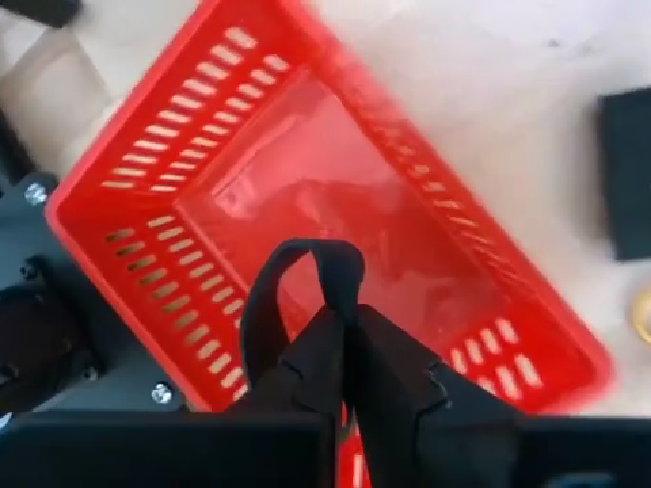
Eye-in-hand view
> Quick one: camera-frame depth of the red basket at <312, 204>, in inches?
Maybe 7.3in.
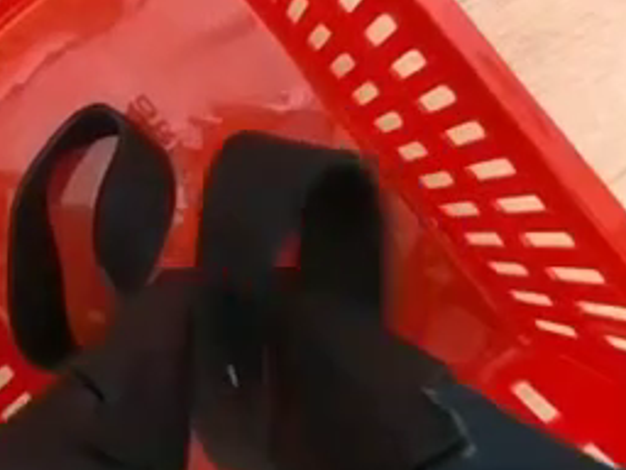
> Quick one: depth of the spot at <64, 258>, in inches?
Maybe 6.6in.
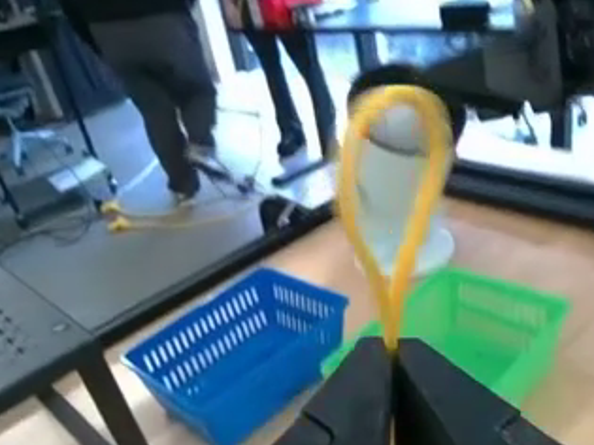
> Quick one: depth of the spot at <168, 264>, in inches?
Maybe 100.0in.
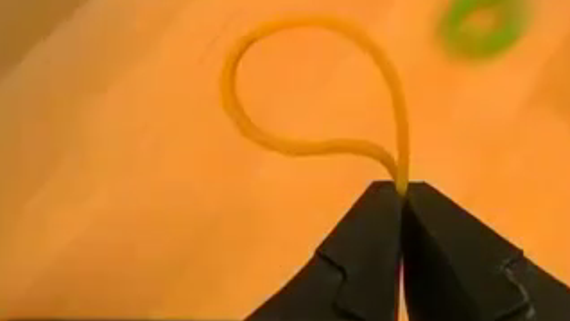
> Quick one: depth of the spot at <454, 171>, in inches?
Maybe 11.8in.
